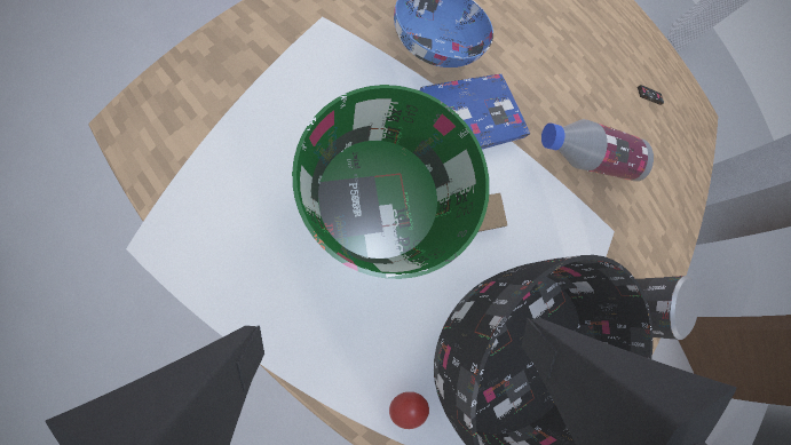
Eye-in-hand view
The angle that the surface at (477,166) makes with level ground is 83 deg.
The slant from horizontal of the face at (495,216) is 0 deg.
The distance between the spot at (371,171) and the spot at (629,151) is 32 centimetres.
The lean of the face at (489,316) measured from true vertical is 1 deg.
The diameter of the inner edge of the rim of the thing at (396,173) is 14 centimetres.
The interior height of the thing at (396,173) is 8 centimetres.
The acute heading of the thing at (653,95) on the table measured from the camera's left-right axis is 1 deg.
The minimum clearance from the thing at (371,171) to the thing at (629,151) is 13 centimetres.
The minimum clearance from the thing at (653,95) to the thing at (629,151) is 15 centimetres.
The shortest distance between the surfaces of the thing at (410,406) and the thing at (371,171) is 12 centimetres.
